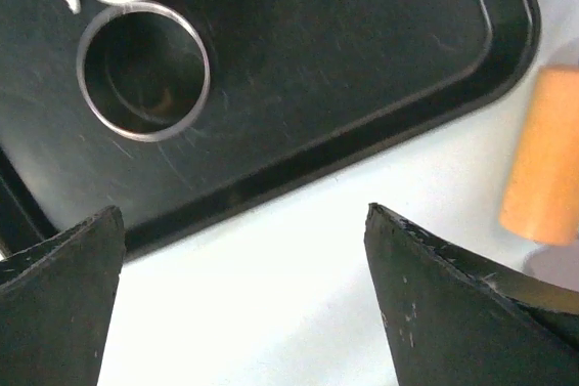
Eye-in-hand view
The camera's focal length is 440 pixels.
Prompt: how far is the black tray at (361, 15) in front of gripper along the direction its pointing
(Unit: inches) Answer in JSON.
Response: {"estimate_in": 5.6}

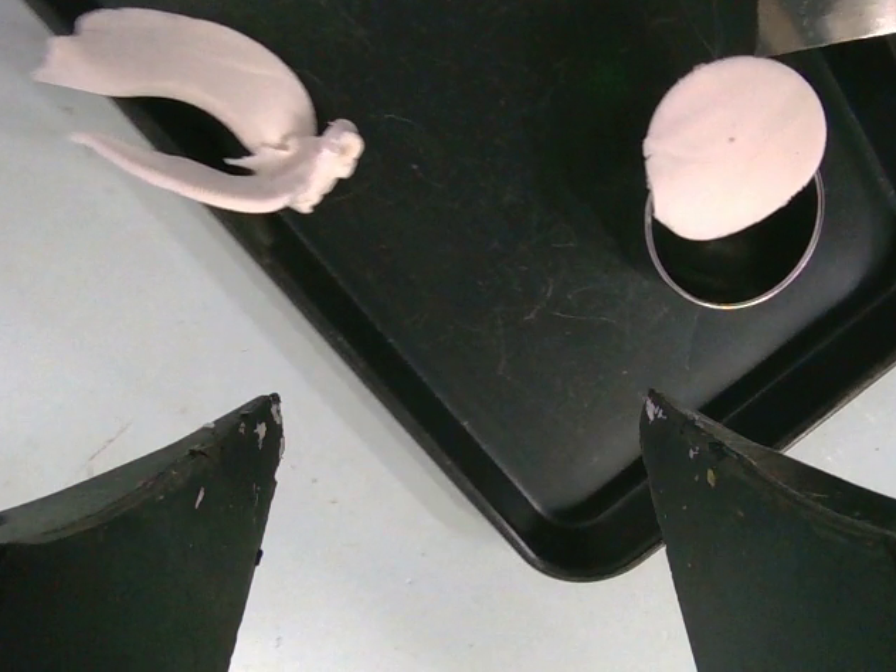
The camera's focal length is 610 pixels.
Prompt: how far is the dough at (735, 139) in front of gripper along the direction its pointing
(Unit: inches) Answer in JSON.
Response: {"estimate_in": 4.1}

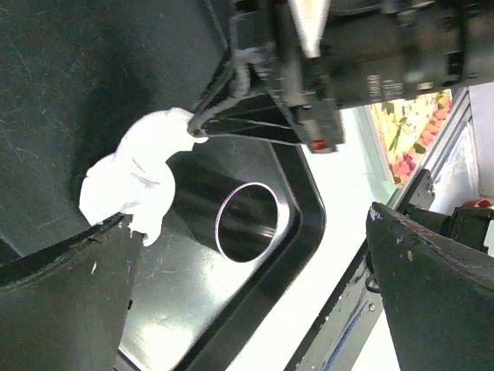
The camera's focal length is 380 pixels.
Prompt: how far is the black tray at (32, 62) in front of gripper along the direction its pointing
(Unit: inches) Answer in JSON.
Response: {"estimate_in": 4.2}

